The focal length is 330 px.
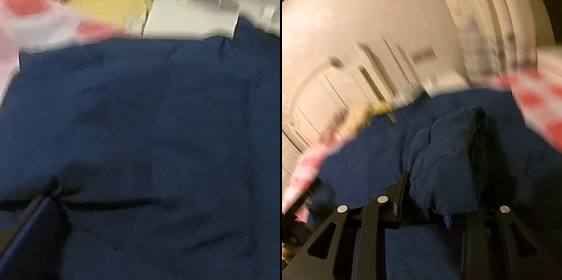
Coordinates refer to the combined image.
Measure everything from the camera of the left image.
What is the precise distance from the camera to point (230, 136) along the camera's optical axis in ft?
0.55

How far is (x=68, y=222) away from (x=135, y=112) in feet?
0.23

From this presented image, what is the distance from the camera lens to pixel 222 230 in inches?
4.90

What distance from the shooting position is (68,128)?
154 millimetres

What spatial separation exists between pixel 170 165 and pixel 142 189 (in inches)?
0.78

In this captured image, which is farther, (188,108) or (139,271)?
(188,108)

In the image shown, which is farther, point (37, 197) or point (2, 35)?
point (2, 35)

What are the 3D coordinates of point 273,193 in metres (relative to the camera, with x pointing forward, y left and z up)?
(0.142, -0.060, -0.026)

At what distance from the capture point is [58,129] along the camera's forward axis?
15.4 centimetres

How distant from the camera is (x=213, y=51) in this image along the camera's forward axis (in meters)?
0.28

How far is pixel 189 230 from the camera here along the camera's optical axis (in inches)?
4.91

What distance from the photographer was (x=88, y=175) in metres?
0.13

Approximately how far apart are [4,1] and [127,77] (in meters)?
0.21

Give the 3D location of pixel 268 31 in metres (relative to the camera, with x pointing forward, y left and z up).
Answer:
(0.323, -0.138, 0.117)

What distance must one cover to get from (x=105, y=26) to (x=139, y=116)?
8.26 inches

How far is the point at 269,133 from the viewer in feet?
0.57

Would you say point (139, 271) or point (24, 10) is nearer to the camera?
point (139, 271)
